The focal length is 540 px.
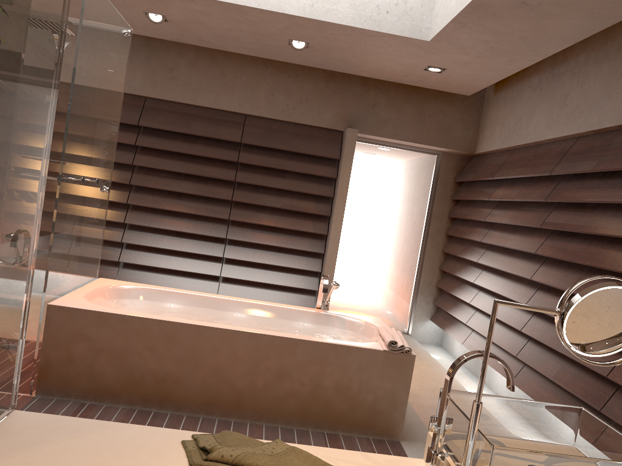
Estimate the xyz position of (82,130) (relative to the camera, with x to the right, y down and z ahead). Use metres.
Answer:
(-1.26, -0.57, 2.97)

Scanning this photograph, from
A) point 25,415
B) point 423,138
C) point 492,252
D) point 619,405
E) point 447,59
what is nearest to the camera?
point 25,415

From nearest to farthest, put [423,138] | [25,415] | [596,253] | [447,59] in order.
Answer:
1. [25,415]
2. [596,253]
3. [447,59]
4. [423,138]

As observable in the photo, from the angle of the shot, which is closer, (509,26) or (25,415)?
(25,415)

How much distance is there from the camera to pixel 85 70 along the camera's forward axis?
289 cm

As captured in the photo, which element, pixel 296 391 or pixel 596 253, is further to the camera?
pixel 596 253

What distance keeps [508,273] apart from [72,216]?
10.7 feet

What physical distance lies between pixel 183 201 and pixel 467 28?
3.06 metres

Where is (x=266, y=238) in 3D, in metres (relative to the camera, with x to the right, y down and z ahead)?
(-0.44, 0.06, 5.33)

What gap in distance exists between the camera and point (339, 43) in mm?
4200

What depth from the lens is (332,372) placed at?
2.97 meters

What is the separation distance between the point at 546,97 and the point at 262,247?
2873mm

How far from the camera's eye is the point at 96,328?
2852 mm

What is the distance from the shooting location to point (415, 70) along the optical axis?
459 cm

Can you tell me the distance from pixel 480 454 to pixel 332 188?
4303 millimetres

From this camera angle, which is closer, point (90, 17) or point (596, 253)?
point (90, 17)

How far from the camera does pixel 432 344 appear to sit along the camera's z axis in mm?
5843

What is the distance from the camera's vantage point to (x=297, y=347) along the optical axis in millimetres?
2947

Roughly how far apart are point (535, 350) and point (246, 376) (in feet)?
6.74

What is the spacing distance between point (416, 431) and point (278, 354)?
39.4 inches

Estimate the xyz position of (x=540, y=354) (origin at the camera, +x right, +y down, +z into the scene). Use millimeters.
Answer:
(1554, 819, 3641)

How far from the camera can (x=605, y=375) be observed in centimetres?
289

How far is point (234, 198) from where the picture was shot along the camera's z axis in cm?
525
